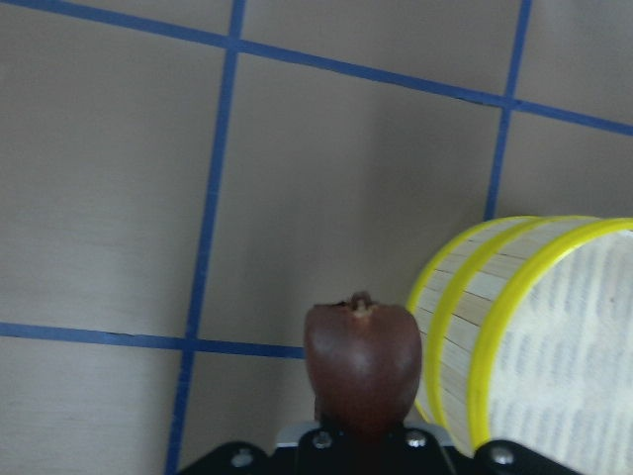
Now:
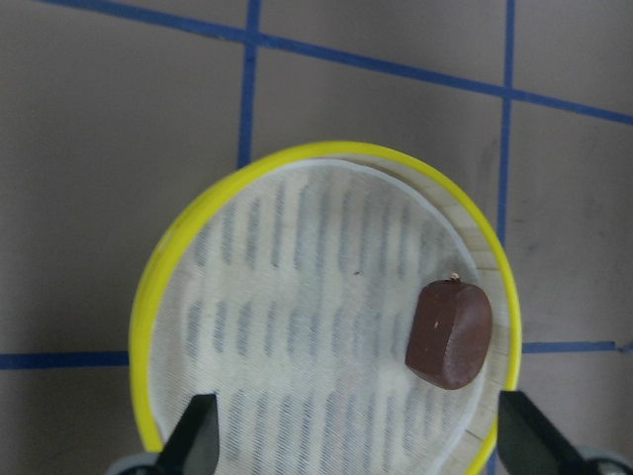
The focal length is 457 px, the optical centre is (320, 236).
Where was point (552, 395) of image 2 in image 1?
out of view
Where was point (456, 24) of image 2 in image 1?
out of view
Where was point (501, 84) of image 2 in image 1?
out of view
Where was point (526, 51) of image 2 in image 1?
out of view
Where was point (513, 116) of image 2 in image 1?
out of view
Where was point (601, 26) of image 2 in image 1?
out of view
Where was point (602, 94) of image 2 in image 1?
out of view
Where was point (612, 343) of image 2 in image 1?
out of view
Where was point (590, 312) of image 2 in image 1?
out of view
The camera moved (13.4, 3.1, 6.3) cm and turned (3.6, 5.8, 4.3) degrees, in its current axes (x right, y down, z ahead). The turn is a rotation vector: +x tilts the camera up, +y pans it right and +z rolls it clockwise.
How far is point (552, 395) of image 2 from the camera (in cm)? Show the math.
In image 1: out of view, so can't triangulate
Depth by eye ≈ 43.1 cm
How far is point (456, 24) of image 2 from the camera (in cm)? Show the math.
In image 1: out of view, so can't triangulate
Depth by eye ≈ 41.2 cm
